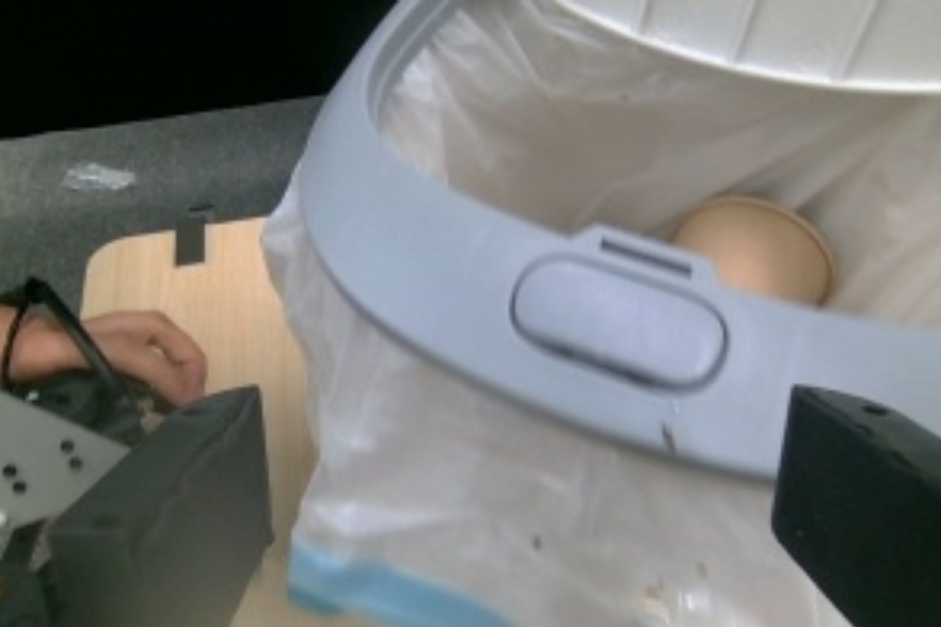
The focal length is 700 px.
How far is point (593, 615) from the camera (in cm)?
15.6
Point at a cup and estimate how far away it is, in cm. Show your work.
Position in the image: (750, 247)
Endpoints: (682, 227), (835, 265)
Apparent size = √((835 − 682)² + (265 − 227)²) = 158 px
Actual size ≈ 6.4 cm
Distance from the camera = focal length × actual size ÷ apparent size = 700 × 6.4 ÷ 158 = 28.4 cm
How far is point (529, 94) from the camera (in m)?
0.251
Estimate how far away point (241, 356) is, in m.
0.437
